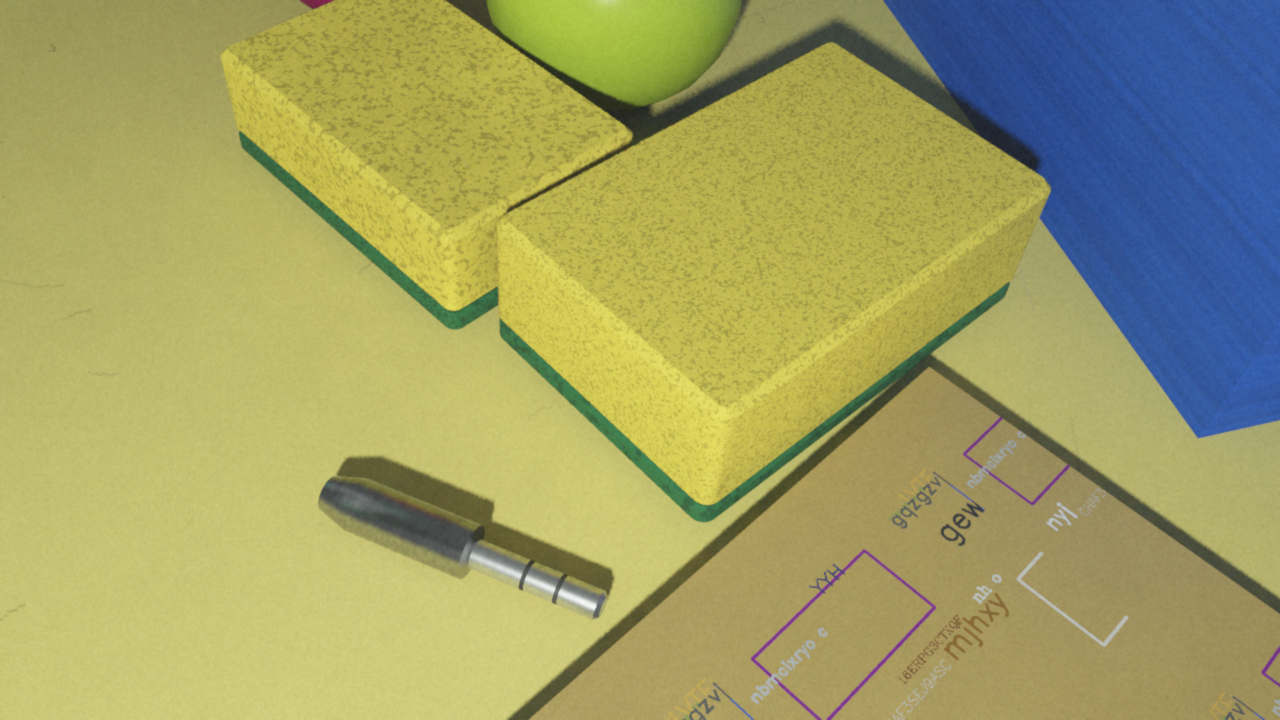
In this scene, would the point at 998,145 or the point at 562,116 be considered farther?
the point at 998,145

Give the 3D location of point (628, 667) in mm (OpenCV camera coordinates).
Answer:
(-2, 59, 232)

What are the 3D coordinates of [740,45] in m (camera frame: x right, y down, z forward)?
(0.032, -0.100, 0.383)

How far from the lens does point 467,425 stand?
278mm

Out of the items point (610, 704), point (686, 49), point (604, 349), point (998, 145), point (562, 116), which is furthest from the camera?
point (998, 145)

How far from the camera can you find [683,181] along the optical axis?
0.915 feet

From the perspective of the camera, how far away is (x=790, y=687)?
0.232 m

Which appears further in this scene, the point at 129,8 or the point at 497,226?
the point at 129,8

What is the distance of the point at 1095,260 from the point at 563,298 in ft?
0.489

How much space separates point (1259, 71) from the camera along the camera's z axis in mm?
253

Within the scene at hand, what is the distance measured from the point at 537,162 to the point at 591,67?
45mm

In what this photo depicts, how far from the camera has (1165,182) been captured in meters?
0.286

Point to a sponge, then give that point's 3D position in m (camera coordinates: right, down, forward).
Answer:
(412, 136), at (-0.055, -0.054, 0.293)

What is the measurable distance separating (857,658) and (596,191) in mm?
117

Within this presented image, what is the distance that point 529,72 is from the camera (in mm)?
312

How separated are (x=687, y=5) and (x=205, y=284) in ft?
0.467

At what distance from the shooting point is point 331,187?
30.2 cm

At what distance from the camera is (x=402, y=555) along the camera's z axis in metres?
0.255
